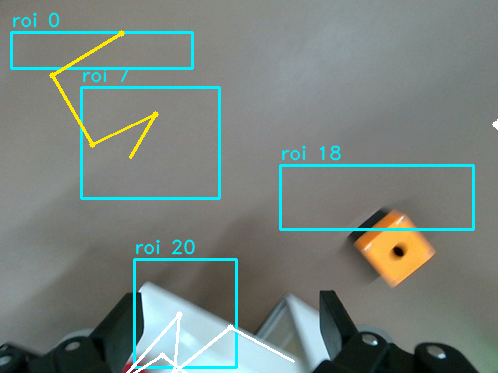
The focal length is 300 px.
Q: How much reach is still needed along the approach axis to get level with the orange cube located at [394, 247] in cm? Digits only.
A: 26.2
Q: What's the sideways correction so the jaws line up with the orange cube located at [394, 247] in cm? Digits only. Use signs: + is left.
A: -22.2
